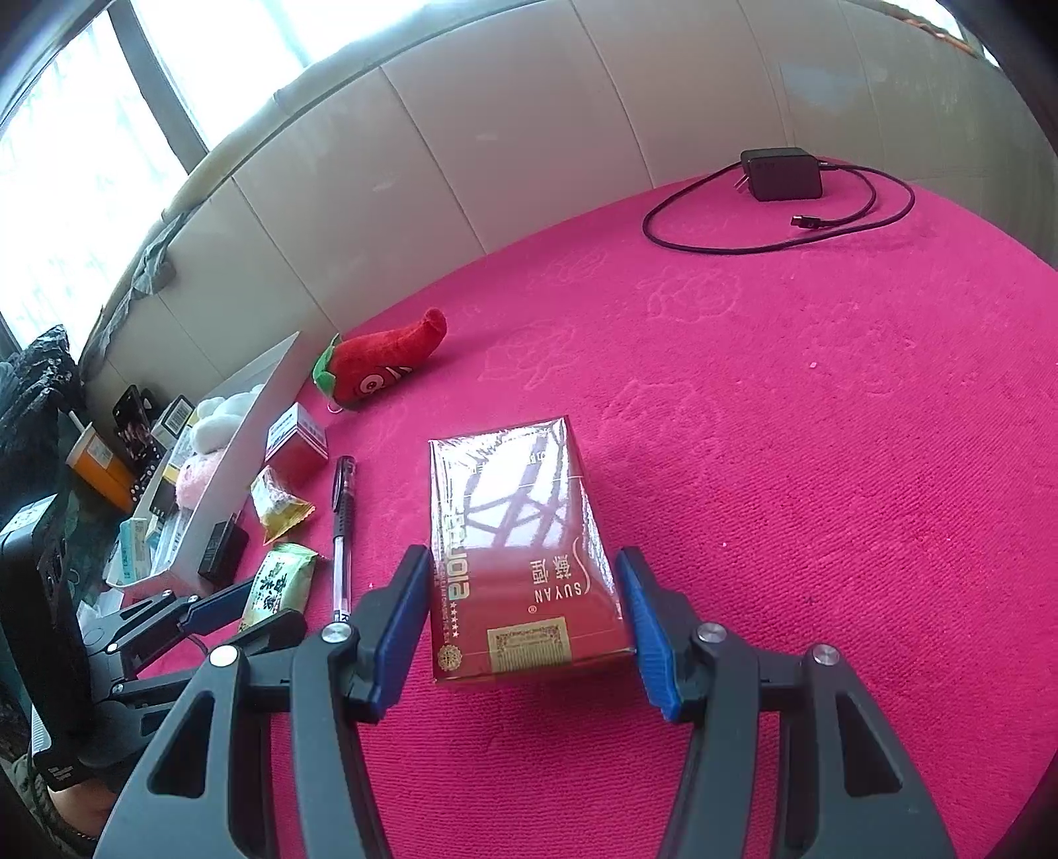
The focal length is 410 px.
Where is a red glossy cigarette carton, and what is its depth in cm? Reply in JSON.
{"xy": [523, 542], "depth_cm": 11.0}
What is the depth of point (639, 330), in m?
0.207
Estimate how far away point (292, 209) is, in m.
0.328
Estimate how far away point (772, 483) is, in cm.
12.1
